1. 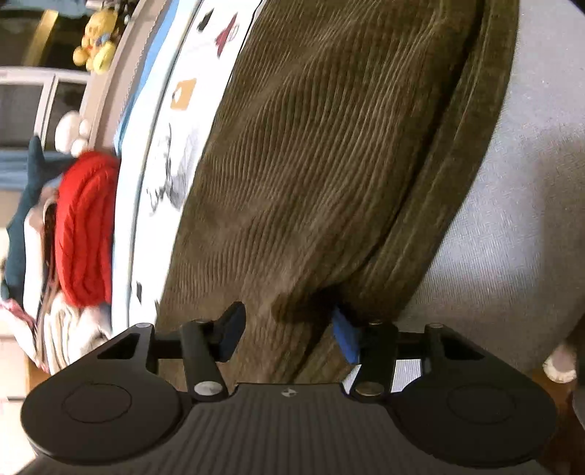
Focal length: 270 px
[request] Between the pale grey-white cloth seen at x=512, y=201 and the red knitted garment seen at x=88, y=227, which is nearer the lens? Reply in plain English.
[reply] The pale grey-white cloth, by the look of it.
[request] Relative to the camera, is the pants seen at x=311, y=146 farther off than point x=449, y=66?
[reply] Yes
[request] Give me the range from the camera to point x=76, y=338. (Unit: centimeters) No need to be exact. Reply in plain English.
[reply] About 86 cm from the camera.
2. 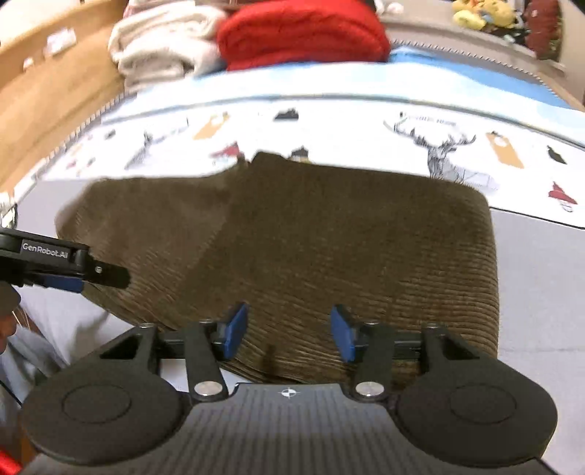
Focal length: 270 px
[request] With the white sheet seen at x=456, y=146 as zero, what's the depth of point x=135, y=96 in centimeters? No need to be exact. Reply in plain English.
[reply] That's about 51 cm.
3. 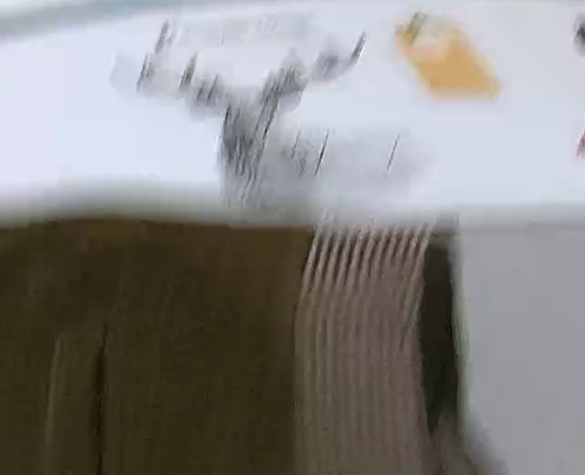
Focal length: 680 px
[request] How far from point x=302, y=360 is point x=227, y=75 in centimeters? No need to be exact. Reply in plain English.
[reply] Just about 32 cm.
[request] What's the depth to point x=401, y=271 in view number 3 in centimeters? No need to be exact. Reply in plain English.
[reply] Approximately 22 cm.
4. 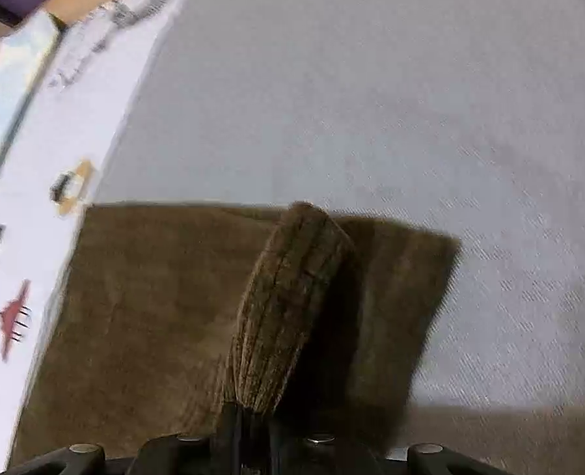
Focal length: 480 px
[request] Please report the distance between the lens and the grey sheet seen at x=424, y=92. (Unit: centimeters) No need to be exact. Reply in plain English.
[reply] Close to 22 cm.
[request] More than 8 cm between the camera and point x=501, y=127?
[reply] Yes
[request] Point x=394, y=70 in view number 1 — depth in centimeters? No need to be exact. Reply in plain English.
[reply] Estimated at 12 cm.
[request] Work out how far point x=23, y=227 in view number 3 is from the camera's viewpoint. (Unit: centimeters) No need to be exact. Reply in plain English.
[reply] It's about 26 cm away.
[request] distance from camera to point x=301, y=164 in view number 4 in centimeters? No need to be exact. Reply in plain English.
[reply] 25 cm from the camera.
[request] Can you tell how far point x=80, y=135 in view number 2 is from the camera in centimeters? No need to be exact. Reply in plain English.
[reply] 83 cm, roughly.
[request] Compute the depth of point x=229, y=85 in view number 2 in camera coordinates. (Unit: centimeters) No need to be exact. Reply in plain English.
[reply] Roughly 75 cm.
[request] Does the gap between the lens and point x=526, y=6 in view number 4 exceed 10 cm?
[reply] Yes
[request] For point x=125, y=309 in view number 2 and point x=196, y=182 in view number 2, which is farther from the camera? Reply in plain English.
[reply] Point x=196, y=182 in view number 2 is further.
